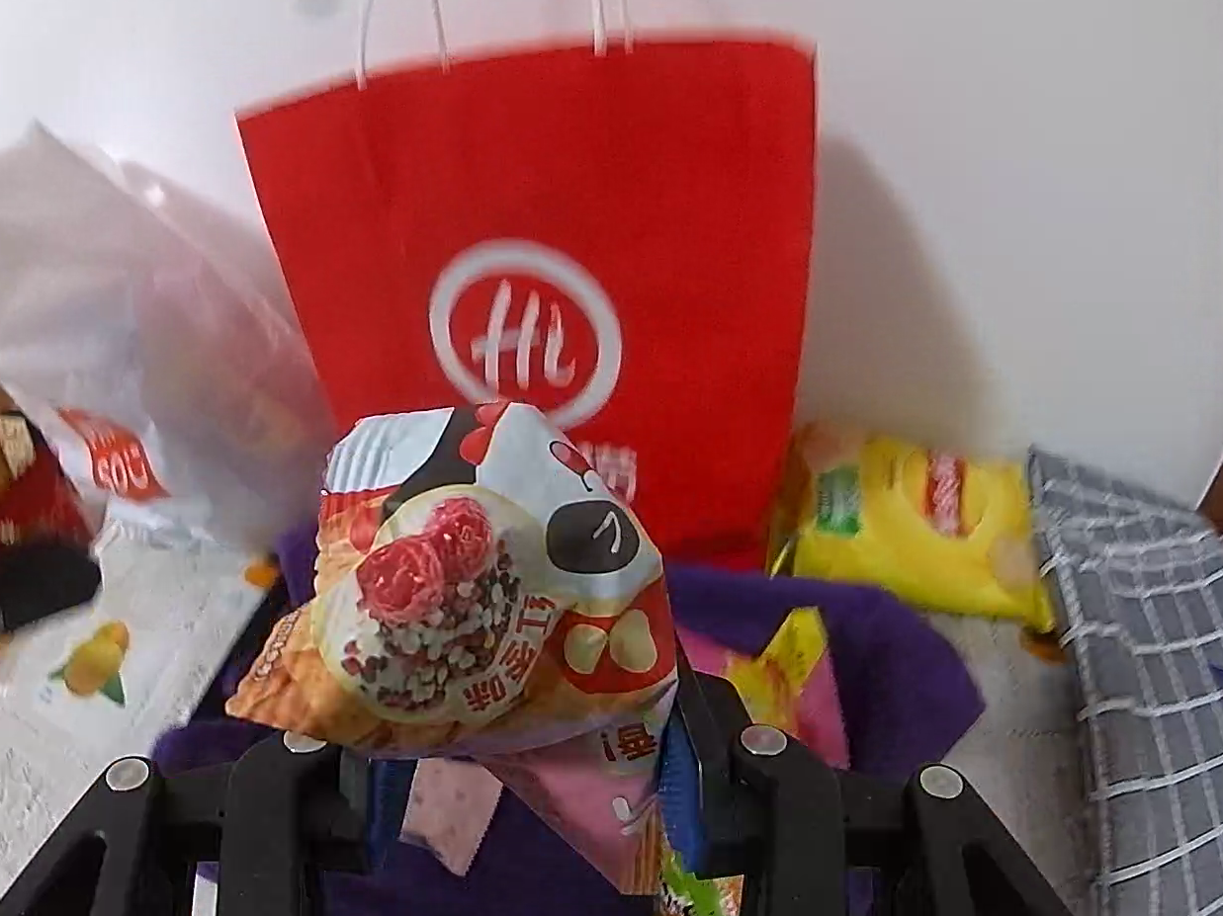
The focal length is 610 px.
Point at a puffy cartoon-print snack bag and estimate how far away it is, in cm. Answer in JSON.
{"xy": [486, 610], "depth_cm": 7.0}
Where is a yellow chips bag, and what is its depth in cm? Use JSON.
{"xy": [926, 526], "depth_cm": 28.2}
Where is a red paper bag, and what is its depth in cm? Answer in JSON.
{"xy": [574, 231], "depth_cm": 20.6}
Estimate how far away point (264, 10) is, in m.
0.272
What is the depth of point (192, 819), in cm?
6.2
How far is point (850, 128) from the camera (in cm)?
25.1
